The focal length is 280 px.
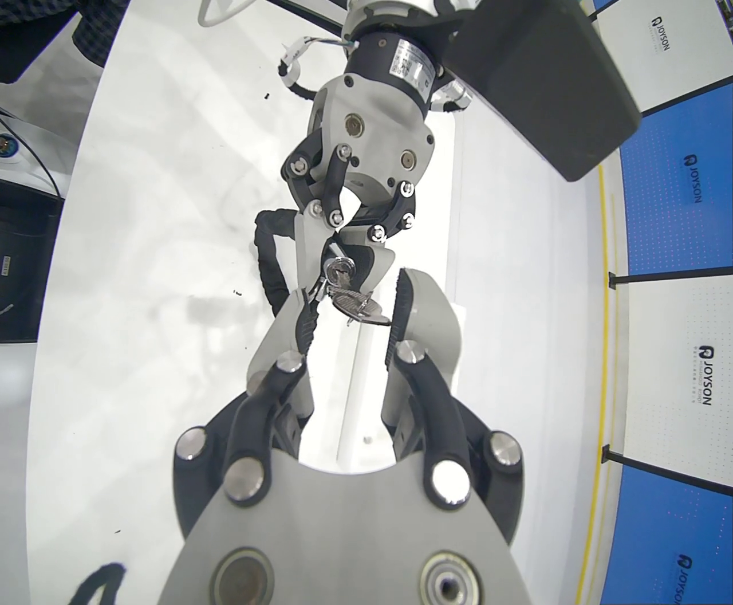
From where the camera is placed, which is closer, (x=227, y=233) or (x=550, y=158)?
(x=550, y=158)

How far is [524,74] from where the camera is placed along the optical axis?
2.83 inches

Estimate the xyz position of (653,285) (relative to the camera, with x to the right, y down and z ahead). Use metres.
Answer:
(2.514, -0.060, 2.151)

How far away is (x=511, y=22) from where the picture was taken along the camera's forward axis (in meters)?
0.067

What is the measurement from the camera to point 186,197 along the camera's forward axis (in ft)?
1.171

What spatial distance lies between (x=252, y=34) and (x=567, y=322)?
241.7cm

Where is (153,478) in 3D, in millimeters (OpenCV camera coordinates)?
(-261, 236, 325)

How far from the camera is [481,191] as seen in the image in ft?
5.216

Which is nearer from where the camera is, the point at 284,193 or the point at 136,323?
the point at 136,323

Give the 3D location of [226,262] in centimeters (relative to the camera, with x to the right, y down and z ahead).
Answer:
(-18.6, -4.1, 37.8)

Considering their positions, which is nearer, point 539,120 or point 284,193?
point 539,120

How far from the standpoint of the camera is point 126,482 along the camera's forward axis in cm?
31.1

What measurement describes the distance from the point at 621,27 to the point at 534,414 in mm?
3918

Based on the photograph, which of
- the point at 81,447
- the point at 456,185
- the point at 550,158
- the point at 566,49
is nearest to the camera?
the point at 566,49

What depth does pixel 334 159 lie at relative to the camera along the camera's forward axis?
14.1 cm

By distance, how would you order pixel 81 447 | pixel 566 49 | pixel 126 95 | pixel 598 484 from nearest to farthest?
1. pixel 566 49
2. pixel 81 447
3. pixel 126 95
4. pixel 598 484

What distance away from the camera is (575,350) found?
2.017m

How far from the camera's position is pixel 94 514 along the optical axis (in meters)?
0.292

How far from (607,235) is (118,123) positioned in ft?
11.064

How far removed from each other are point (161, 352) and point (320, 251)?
30.6 cm

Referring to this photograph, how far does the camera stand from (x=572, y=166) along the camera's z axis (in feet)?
0.315

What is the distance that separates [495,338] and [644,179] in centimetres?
230.4

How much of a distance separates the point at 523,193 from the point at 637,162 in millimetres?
1626
